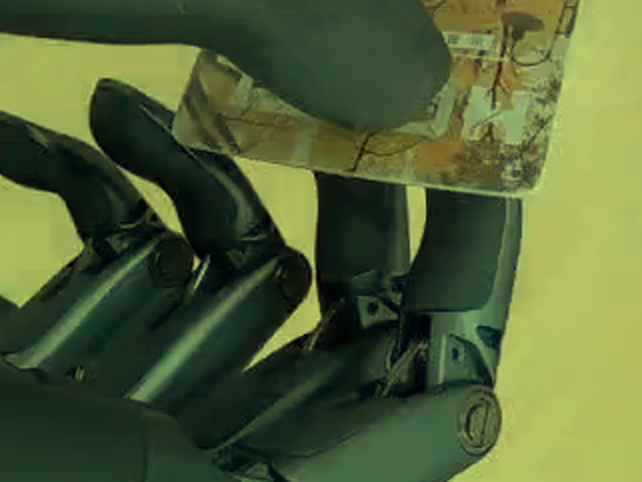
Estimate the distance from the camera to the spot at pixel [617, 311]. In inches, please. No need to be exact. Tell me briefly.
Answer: Roughly 17 inches from the viewpoint.
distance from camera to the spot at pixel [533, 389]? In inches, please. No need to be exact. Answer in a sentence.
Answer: Its depth is about 16 inches.
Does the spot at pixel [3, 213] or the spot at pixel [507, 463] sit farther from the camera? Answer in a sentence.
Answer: The spot at pixel [507, 463] is deeper.
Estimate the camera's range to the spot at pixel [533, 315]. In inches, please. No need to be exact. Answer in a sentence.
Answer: I'd say 16 inches.
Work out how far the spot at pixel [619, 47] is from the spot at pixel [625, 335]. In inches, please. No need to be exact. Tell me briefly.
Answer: Roughly 6 inches.
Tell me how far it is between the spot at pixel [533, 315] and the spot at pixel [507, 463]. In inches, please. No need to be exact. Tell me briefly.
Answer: Approximately 3 inches.
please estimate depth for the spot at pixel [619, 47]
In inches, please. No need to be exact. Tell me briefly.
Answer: 16 inches from the camera.
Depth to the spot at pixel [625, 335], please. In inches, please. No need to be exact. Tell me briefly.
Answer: Somewhere near 17 inches.
